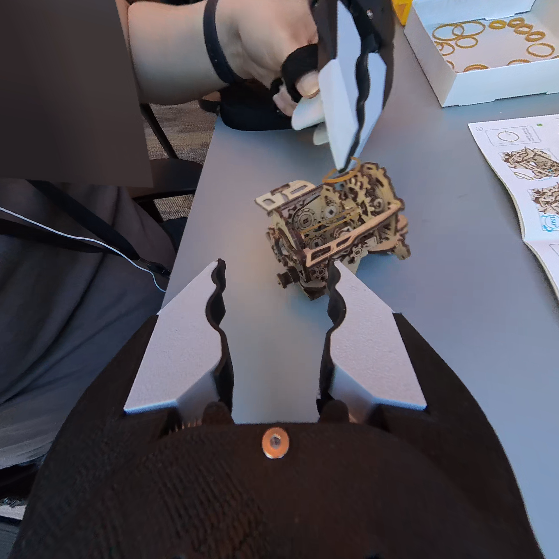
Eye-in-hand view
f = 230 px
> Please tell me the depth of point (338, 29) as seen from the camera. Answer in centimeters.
15.1 centimeters
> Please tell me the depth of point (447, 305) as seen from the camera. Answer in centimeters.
18.4 centimeters
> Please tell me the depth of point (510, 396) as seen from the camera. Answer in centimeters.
15.5 centimeters
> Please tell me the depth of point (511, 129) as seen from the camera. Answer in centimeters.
24.7 centimeters
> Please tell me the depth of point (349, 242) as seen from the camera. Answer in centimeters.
13.8 centimeters
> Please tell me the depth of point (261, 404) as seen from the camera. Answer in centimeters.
17.2 centimeters
